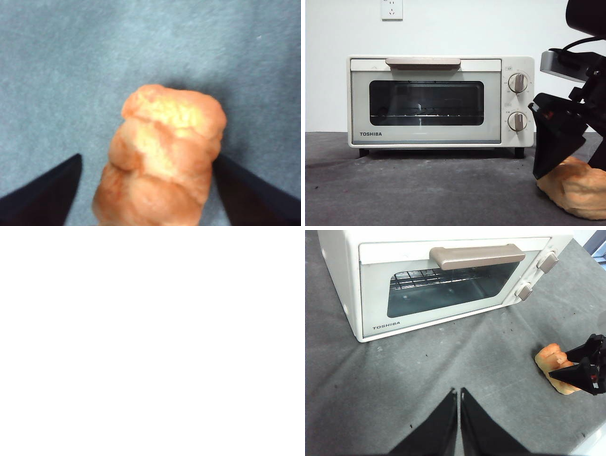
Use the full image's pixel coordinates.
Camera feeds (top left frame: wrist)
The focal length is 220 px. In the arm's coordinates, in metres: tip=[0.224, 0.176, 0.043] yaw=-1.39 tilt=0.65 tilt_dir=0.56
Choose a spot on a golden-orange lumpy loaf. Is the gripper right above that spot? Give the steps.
Golden-orange lumpy loaf: pixel (161, 156)
Spot straight below the gripper: (148, 160)
Gap right in the picture ≈ 0.013 m
Gap up in the picture ≈ 0.002 m
Picture right, in the arm's axes = (cos(yaw), sin(yaw)) = (cos(-1.39), sin(-1.39)) = (0.180, -0.984)
Picture up, in the arm's axes = (-sin(yaw), cos(yaw)) = (0.984, 0.180)
Move = gap right * picture right + gap up * picture up = 0.013 * (0.180, -0.984) + 0.002 * (0.984, 0.180) = (0.004, -0.012) m
Goal = tip + move = (0.224, 0.176) + (0.004, -0.012) = (0.228, 0.164) m
Length of the move = sqrt(0.004^2 + (-0.012)^2) = 0.013 m
Lined up (within 0.02 m)? 0.013 < 0.02, so yes
